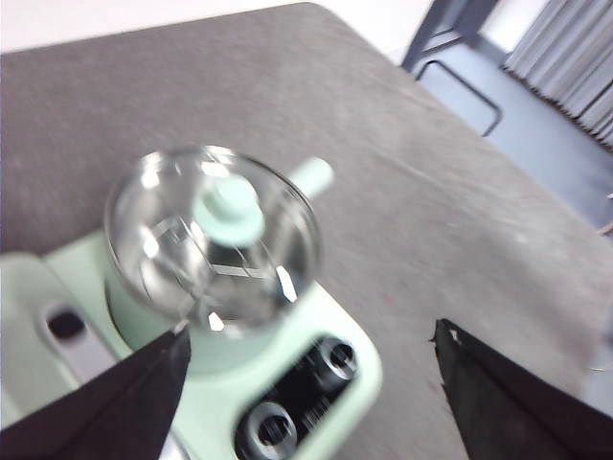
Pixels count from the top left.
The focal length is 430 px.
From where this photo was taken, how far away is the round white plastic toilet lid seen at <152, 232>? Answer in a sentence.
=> This photo doesn't show any round white plastic toilet lid.
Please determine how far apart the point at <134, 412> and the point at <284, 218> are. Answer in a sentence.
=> That's roughly 27.7 centimeters.
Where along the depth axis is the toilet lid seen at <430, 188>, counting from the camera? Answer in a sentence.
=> No toilet lid in view, so I can't say.
